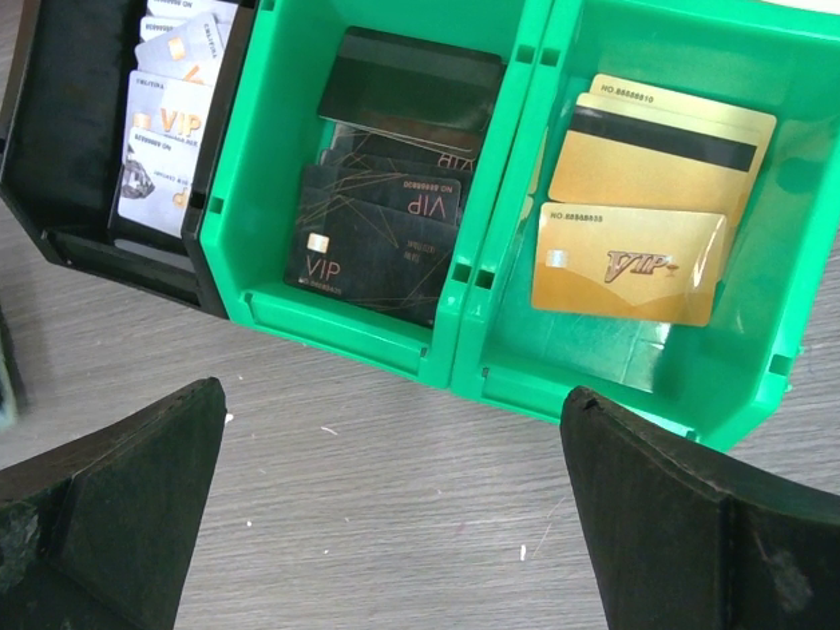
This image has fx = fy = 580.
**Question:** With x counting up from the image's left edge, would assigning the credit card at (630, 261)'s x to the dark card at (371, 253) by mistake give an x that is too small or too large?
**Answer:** too large

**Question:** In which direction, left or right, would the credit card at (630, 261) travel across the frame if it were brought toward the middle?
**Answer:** left

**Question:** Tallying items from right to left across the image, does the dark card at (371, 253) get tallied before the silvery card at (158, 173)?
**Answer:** yes

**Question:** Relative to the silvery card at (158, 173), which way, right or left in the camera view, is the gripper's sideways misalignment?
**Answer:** right

